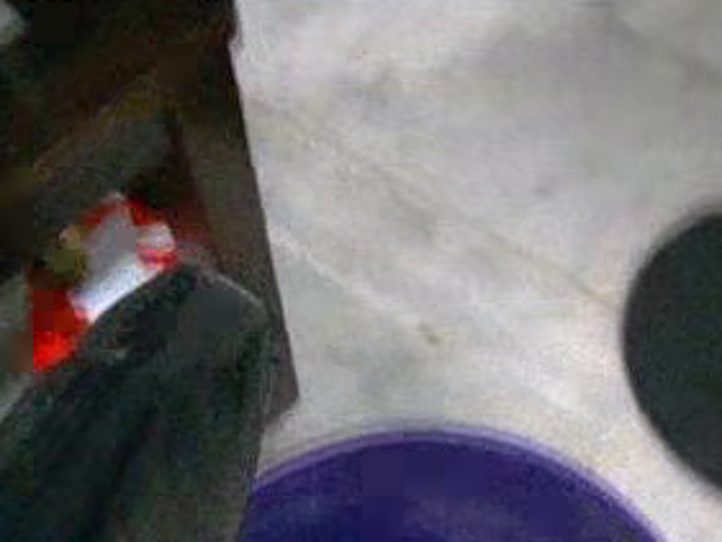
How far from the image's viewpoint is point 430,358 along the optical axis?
83.9 centimetres

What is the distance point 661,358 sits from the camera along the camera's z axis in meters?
0.817

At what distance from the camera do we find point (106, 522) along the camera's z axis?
68 millimetres

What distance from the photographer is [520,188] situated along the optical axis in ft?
2.976

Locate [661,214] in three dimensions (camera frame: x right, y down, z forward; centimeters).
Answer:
(26.2, -4.9, 89.1)

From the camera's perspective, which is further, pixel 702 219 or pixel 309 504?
pixel 702 219

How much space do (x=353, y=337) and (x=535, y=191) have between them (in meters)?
0.207

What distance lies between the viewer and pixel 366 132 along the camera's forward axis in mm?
937

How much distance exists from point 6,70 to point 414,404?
47.5 centimetres

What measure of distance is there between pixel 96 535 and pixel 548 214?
849 millimetres

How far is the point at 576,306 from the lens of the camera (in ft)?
2.804

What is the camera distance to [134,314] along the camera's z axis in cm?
8.9

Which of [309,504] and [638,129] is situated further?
[638,129]

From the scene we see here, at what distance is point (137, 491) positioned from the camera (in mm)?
72

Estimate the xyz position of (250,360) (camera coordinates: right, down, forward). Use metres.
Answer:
(-0.010, 0.008, 0.095)

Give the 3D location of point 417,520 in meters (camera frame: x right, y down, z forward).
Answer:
(0.031, 0.134, 0.564)

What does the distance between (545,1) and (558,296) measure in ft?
1.043

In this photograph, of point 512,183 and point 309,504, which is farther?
point 512,183

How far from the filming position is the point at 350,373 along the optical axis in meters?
0.836

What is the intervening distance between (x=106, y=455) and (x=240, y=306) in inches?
1.07

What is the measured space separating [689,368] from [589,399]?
0.085 meters
